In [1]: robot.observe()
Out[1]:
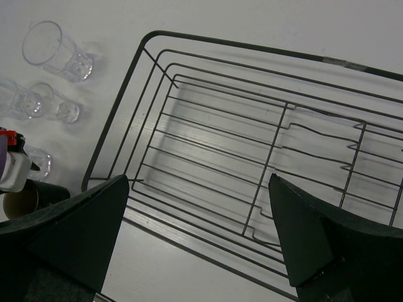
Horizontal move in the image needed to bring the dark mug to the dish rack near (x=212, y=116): right.
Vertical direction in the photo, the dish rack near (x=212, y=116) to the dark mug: down.
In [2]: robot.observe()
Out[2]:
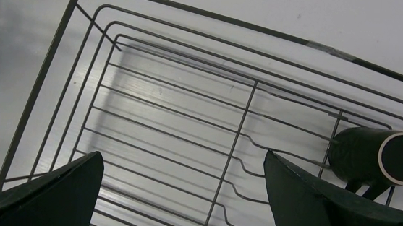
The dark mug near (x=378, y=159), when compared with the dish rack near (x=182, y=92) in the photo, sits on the right.
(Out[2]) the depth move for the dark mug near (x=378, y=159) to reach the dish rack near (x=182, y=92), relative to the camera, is farther
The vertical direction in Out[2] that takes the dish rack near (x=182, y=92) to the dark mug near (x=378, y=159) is down.
